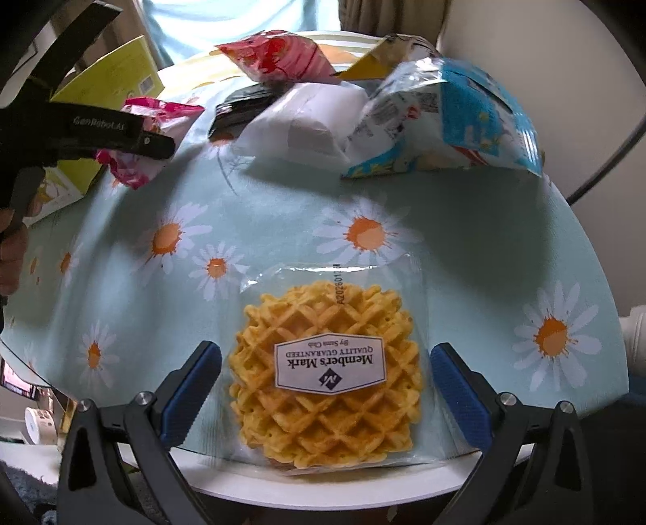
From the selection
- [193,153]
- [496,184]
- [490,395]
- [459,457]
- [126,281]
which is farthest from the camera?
[193,153]

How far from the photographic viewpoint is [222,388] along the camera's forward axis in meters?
0.105

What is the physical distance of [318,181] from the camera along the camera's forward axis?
154mm

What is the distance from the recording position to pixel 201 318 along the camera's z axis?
12.2 centimetres

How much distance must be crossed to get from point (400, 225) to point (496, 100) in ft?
0.315

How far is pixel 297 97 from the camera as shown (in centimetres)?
14.5

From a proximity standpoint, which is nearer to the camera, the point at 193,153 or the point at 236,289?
the point at 236,289

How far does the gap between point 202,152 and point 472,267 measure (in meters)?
0.219

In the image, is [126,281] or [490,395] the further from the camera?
[126,281]

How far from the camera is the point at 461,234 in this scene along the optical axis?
0.137 meters

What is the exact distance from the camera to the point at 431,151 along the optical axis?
0.124 meters

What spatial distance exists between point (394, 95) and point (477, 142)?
0.158ft

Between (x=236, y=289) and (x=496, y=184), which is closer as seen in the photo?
(x=236, y=289)

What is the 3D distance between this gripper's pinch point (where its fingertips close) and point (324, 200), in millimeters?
85

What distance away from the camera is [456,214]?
0.143m

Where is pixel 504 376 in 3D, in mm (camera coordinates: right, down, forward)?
(99, 55, 100)

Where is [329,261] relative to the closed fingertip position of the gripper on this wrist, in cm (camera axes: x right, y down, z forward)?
(0.2, -4.4, 0.4)

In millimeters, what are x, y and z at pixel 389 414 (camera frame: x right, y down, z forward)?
(25, 53, 82)

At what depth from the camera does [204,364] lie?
8.9 cm

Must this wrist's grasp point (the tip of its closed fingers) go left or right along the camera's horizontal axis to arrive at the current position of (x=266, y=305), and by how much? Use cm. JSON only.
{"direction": "left", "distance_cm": 2.5}

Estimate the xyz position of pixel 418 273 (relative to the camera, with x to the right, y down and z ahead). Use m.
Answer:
(0.051, -0.001, 0.129)

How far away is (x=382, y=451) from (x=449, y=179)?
6.83 inches

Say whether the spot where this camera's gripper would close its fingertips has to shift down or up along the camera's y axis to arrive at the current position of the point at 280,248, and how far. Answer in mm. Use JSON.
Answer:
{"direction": "up", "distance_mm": 52}

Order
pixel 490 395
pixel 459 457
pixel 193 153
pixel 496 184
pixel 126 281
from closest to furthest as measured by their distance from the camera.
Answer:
pixel 490 395, pixel 459 457, pixel 126 281, pixel 496 184, pixel 193 153

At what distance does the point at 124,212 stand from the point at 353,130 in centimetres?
19.2

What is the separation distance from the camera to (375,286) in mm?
112
